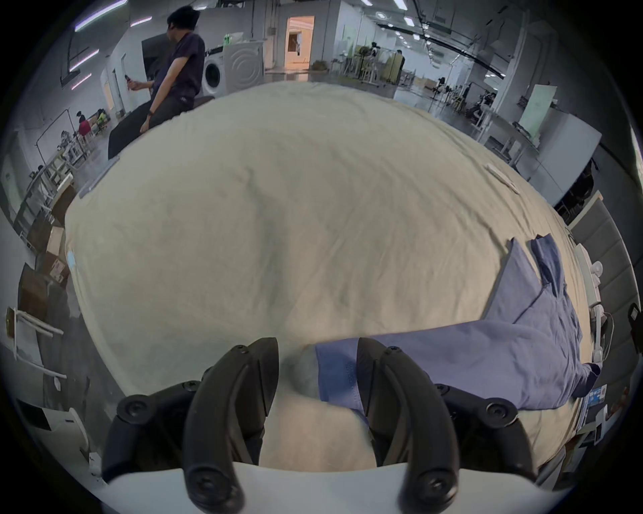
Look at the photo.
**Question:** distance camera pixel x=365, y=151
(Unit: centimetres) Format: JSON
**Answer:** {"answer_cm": 28.6}

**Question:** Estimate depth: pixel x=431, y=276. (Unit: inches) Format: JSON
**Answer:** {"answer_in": 6.7}

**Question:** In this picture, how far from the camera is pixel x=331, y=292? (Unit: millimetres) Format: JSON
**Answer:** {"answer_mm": 153}

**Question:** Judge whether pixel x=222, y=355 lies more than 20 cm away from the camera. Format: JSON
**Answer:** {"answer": false}

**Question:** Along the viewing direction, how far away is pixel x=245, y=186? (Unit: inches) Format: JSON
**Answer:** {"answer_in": 8.2}

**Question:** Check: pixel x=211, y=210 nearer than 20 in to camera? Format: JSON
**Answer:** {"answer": true}

